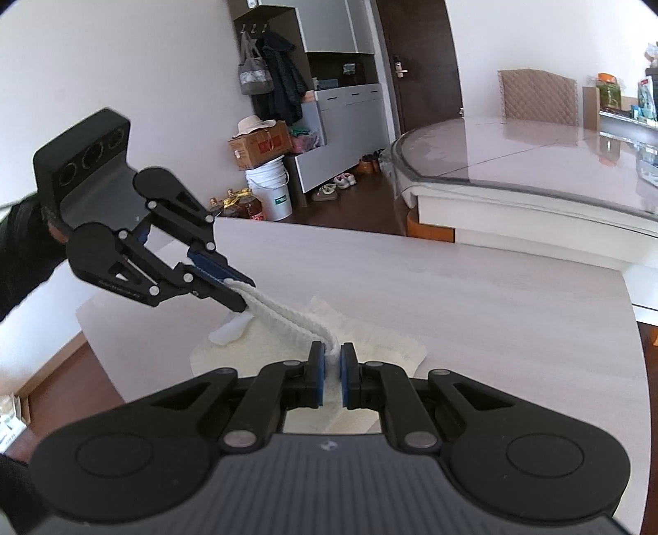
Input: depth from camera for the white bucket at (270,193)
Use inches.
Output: 86.5 in
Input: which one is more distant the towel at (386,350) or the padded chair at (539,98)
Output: the padded chair
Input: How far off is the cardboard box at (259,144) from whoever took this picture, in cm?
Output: 200.2 cm
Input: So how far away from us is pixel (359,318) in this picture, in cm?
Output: 30.8 cm
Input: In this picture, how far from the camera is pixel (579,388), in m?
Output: 0.170 m
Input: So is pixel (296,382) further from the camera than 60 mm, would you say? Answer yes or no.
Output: yes
